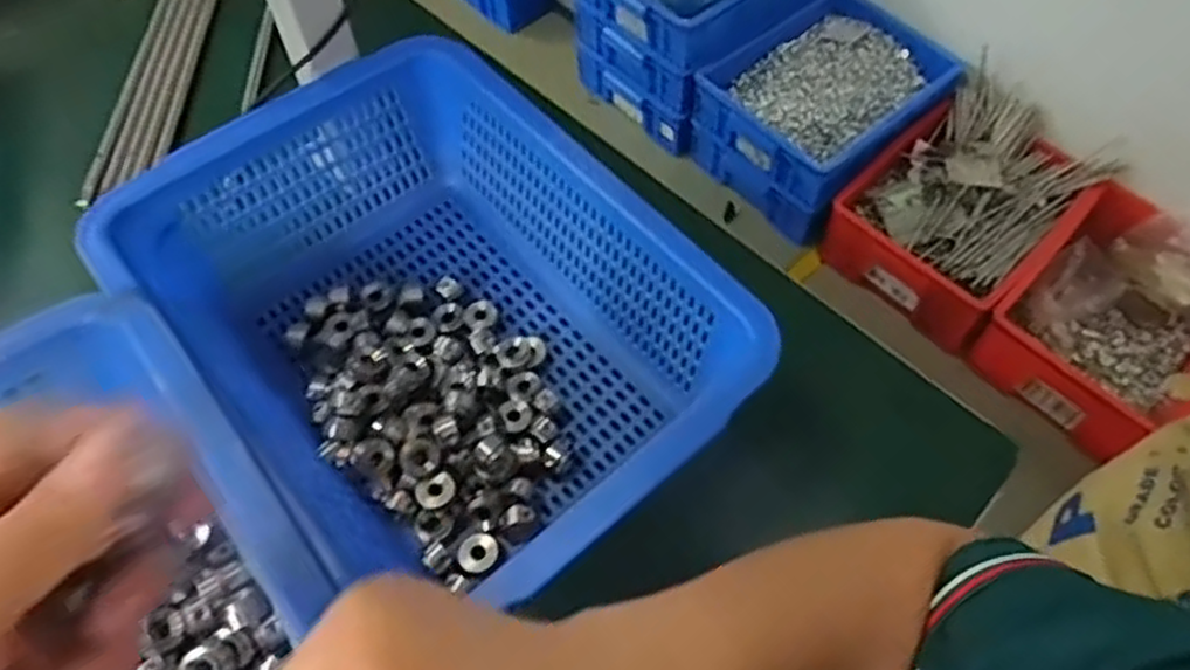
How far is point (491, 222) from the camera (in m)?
0.403
